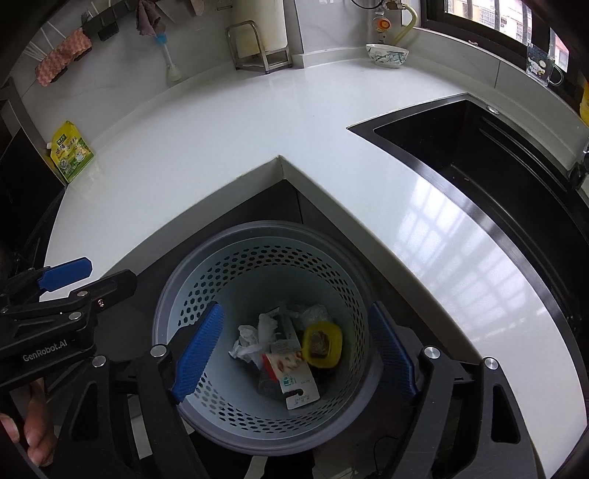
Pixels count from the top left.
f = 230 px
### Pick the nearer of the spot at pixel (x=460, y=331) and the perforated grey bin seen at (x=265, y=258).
the spot at pixel (x=460, y=331)

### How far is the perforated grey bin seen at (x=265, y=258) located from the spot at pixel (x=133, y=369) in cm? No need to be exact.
roughly 26 centimetres

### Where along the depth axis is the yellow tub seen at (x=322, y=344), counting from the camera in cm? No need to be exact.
roughly 35 centimetres

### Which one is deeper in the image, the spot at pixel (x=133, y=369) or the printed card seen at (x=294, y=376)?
the printed card seen at (x=294, y=376)

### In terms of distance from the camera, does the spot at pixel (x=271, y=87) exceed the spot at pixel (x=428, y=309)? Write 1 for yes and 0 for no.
1

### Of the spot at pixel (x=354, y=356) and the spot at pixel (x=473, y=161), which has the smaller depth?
the spot at pixel (x=354, y=356)

